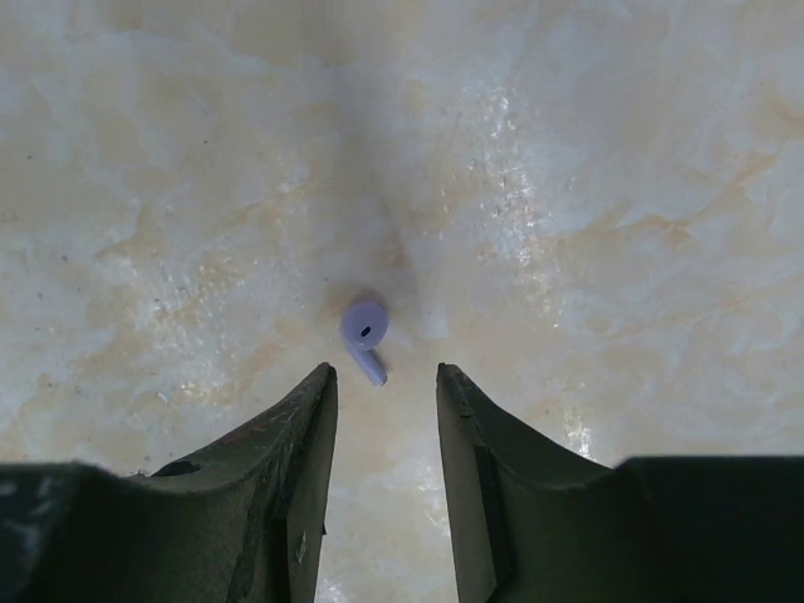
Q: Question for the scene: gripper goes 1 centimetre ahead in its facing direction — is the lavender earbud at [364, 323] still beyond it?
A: yes
